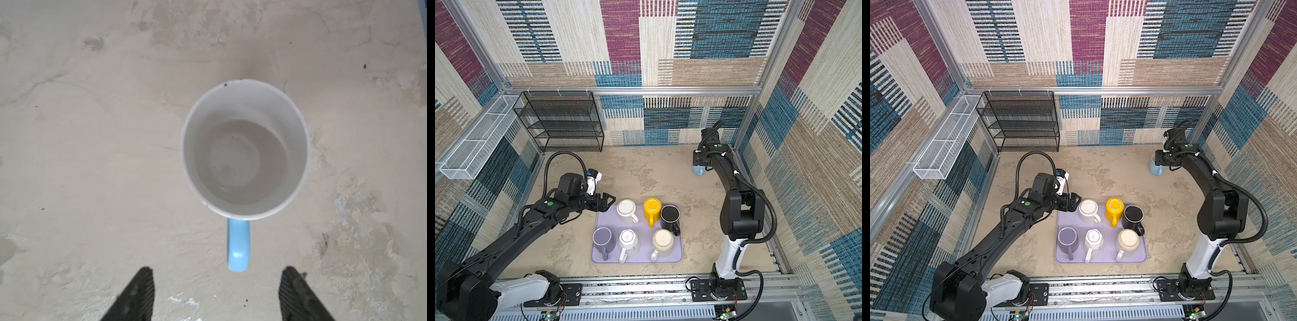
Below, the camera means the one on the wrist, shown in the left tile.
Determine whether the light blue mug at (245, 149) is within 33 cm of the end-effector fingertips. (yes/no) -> yes
